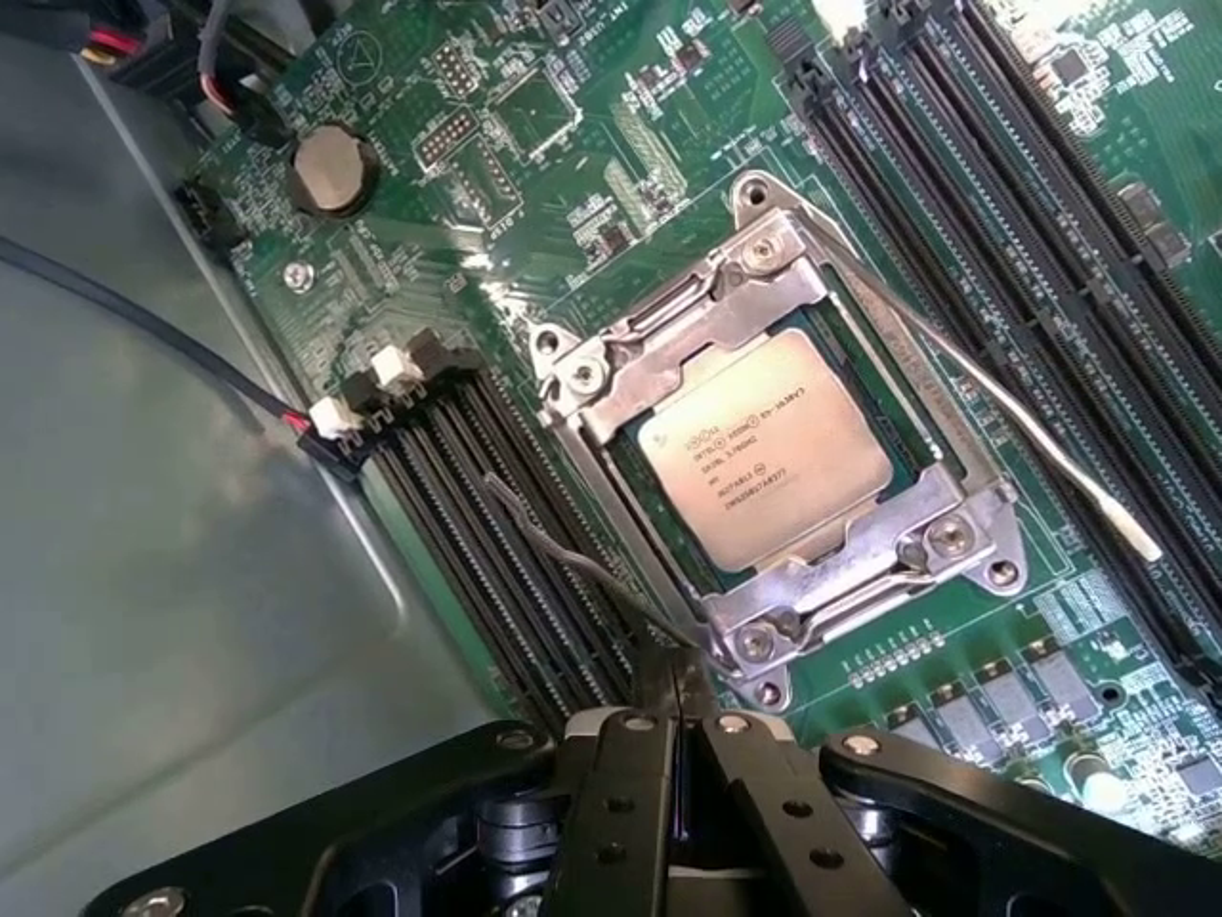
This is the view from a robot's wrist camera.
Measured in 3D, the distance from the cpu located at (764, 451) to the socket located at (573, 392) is 4.5 cm.
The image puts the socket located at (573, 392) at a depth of 17.0 cm.
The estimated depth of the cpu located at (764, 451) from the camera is 15.7 cm.
